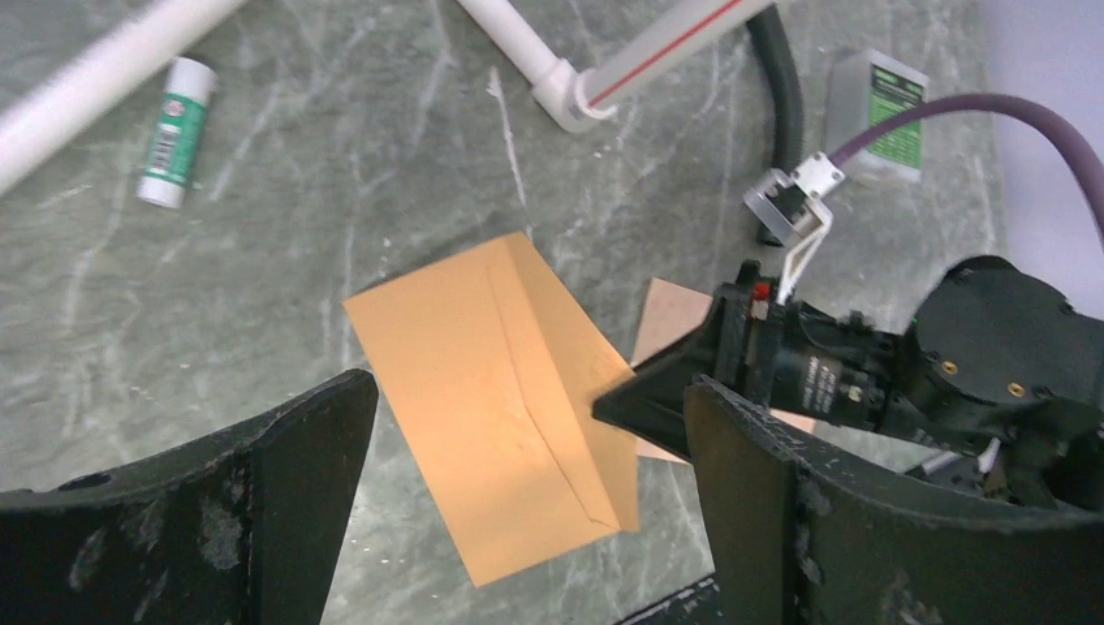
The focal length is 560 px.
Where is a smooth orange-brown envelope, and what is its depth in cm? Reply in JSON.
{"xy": [492, 358], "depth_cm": 36.4}
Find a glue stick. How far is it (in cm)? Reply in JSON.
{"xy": [167, 176], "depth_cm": 30.6}
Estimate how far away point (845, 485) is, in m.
0.075
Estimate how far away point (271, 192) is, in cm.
34.1
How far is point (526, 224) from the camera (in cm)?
40.9
